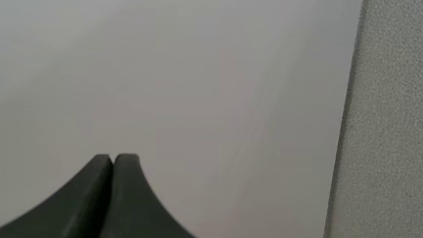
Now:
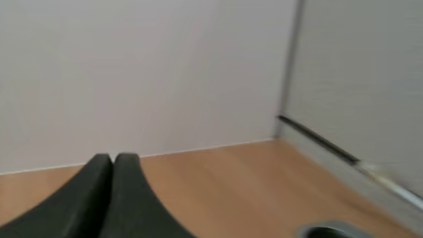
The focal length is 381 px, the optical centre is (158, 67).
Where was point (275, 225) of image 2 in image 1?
out of view
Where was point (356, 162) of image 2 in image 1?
out of view
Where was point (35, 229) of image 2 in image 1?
on the gripper
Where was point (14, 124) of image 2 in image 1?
out of view
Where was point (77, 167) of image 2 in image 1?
out of view
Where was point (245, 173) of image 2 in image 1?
out of view
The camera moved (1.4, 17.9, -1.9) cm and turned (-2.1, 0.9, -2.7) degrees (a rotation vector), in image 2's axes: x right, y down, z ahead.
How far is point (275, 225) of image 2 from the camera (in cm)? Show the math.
In image 1: out of view, so can't triangulate
Depth by eye ≈ 40.5 cm
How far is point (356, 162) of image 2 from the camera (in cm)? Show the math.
In image 1: out of view, so can't triangulate
Depth by eye ≈ 47.6 cm
